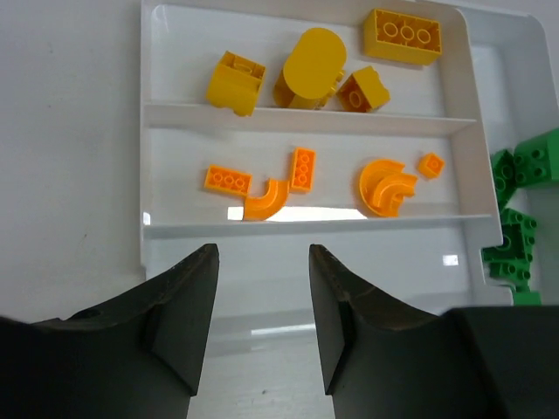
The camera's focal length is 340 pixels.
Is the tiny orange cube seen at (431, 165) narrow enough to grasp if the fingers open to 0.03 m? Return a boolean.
true
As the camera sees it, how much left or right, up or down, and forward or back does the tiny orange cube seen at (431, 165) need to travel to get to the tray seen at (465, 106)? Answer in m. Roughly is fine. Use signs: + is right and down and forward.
(0.03, -0.05, 0.01)
